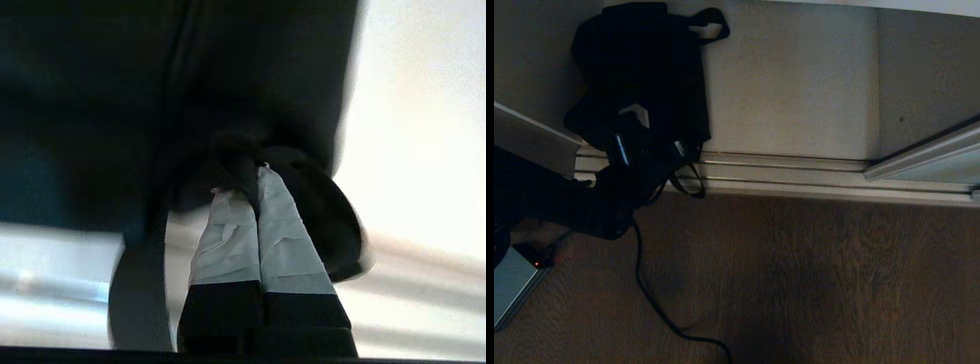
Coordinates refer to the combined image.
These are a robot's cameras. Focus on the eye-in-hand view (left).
Can you tell how far the bag @ [45, 101] is from the camera? Tell me briefly.

It's 15.6cm away.

Tell me: the spot at pixel [69, 20] or the spot at pixel [275, 62], which is nearer the camera? Tell me briefly.

The nearer one is the spot at pixel [69, 20].

Say whether the spot at pixel [11, 209] is located less than 35cm from the camera that shot this.

Yes.

From the bag @ [45, 101], how far is the spot at pixel [272, 43]? Tell me briefly.

About 12.5cm apart.

How much distance lies between the spot at pixel [11, 209] and the spot at pixel [92, 115], point to point? Tell me briefly.

My estimate is 6.3cm.

Find the real distance, not the image one, between the spot at pixel [275, 62] and the spot at pixel [75, 64]. Tell me briefly.

Around 10.8cm.

What distance is there between the spot at pixel [69, 20] and the spot at pixel [93, 115]? Tell me briefly.

Roughly 4.6cm.

